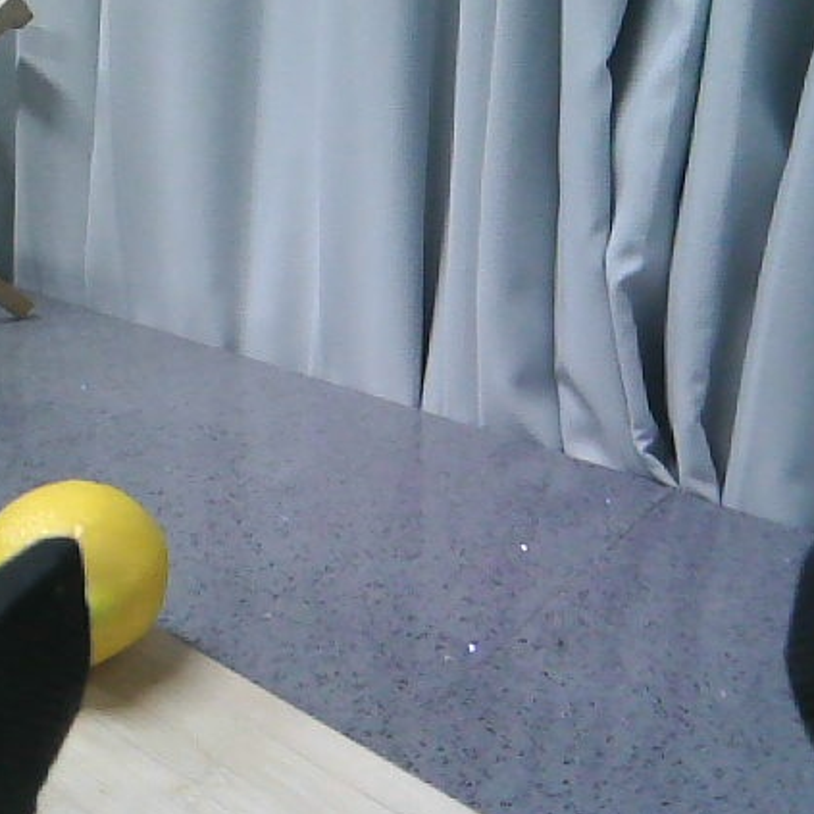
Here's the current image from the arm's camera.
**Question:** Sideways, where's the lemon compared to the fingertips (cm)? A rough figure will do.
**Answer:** 11 cm to the left.

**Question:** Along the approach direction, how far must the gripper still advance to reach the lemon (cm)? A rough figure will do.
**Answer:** 18 cm.

